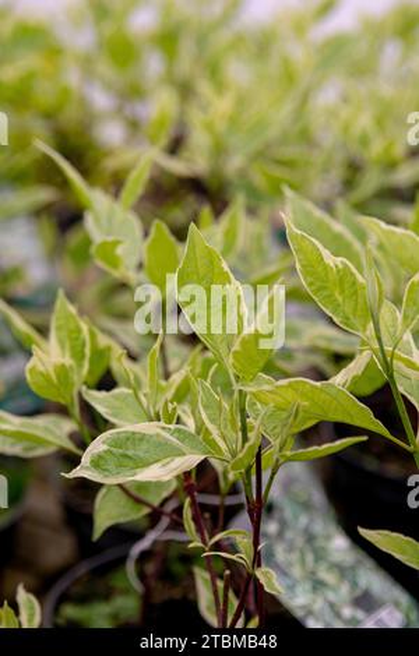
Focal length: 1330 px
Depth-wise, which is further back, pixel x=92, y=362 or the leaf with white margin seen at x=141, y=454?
pixel x=92, y=362
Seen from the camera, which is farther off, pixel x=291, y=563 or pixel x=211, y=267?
pixel x=291, y=563
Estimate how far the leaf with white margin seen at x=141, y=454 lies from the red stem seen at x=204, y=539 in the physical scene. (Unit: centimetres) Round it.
8
